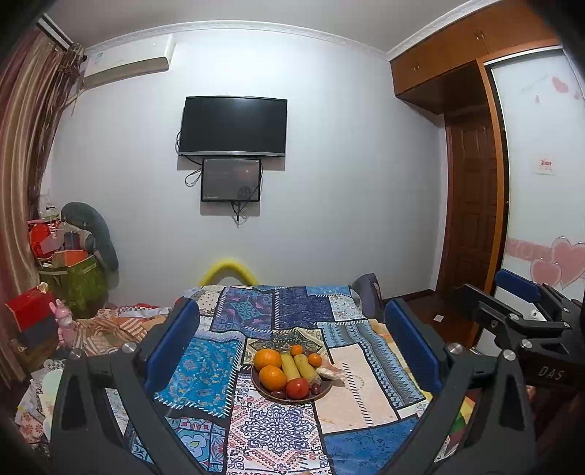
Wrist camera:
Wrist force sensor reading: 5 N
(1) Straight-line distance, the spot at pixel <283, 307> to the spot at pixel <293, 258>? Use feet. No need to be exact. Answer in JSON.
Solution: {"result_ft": 3}
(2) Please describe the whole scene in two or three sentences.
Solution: The view is of a tall, pale-walled room with two dark screens mounted one above the other on the far wall and an air conditioner at the upper left. A patchwork-patterned covering is spread across the foreground, and various belongings are piled beside a curtain on the left. Wooden cabinets and a brown door stand on the right, while black gripper parts frame the lower portion of the image.
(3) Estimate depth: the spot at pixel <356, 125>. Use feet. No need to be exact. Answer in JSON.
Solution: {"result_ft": 5}
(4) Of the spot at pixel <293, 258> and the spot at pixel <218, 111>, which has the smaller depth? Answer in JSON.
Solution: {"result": "spot at pixel <218, 111>"}
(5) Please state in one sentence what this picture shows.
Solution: The picture shows a room seen from a gripper-mounted camera, with a dish of fruit resting on a patchwork-patterned cloth between the black gripper parts.
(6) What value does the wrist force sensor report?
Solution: 5 N
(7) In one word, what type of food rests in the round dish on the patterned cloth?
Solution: Fruit
